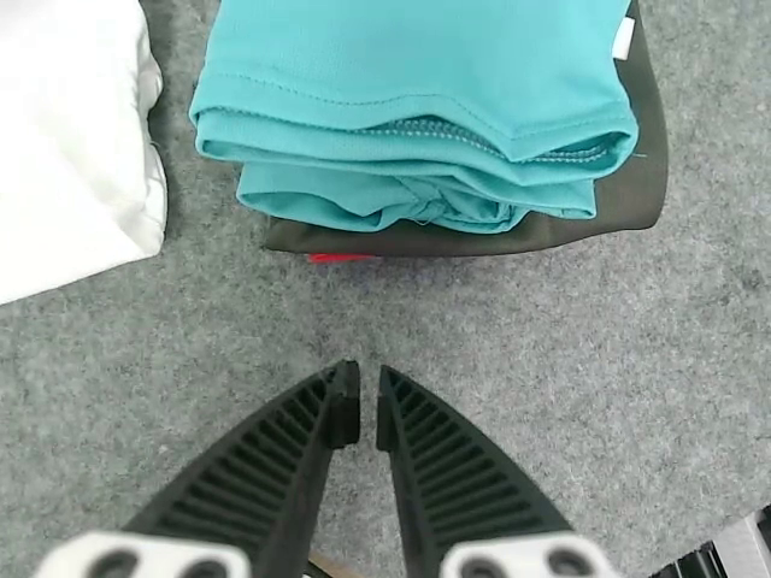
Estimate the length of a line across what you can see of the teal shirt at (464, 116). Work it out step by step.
Physical span ≈ 14.3 cm
Edges: (192, 116), (633, 116)
Span in pixels = 633 - 192 = 441 px
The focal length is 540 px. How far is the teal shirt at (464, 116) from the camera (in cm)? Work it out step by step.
Depth = focal length · physical span / span in pixels = 540 · 14.3 / 441 = 17.5 cm
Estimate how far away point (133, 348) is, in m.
0.21
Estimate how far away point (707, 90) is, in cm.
28.0
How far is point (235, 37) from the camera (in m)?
0.18
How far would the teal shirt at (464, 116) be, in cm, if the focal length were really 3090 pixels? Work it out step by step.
Depth = focal length · physical span / span in pixels = 3090 · 14.3 / 441 = 100.2 cm
